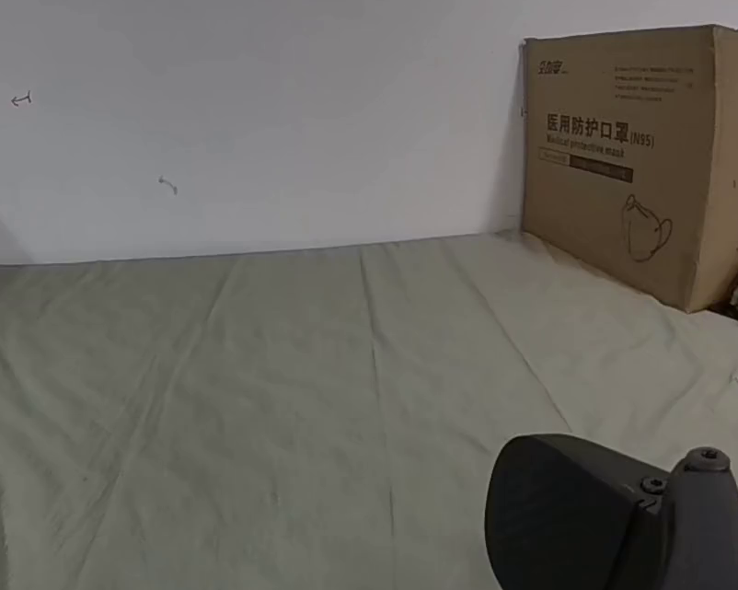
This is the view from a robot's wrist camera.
**What's the depth of point (282, 63) in this frame?**
about 1.073 m

**Is point (176, 419) more distant from the camera than 0.34 m? Reply YES or NO.**
YES

**Which is at a greater distance from the camera, point (514, 403) or point (490, 284)?**
point (490, 284)

**Depth order question: does point (190, 539) come after point (13, 291) going away from the camera? Reply YES or NO.**
NO

**Distance of point (490, 284) relative to point (418, 125)?**
about 0.446 m

